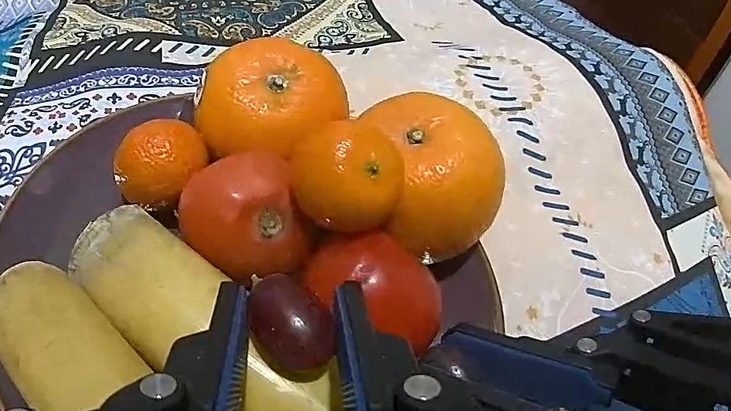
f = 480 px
In photo terms, if a rope tied to the dark brown plate @ 46,188 is pulled rightwards, does the dark brown plate @ 46,188 move away from the centre or toward the centre?
A) toward the centre B) away from the centre
-> A
Which image direction, left or right, takes a centred tool toward the dark brown plate @ 46,188?
A) right B) left
-> B
